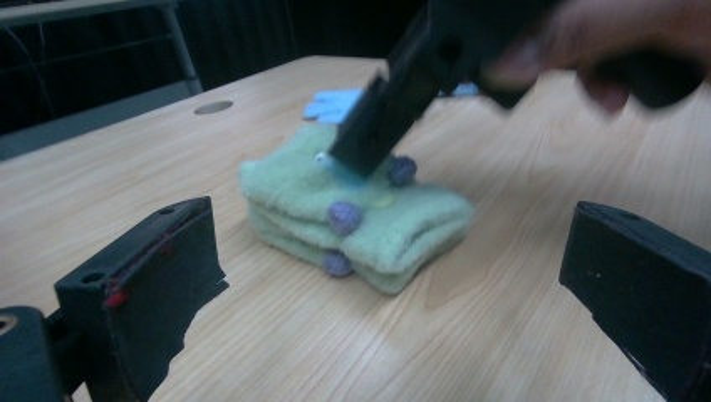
Query: Estimate the camera's range to the spot at (301, 151).
Result: 19.8 centimeters
Query: Estimate the camera's range to the spot at (153, 193).
Result: 28.9 centimeters
Query: Estimate the camera's range to the spot at (550, 364).
Result: 13.5 centimeters
Query: Estimate the camera's range to the spot at (52, 278).
Result: 21.3 centimeters
Query: Estimate the camera's range to the spot at (114, 74).
Result: 141.6 centimeters
Query: Estimate the camera's range to the spot at (76, 226).
Result: 25.9 centimeters
Query: Camera-to-spot at (279, 27) range?
Result: 162.2 centimeters
Query: need distance the spot at (52, 278) to the spot at (76, 226)
Result: 5.8 centimeters
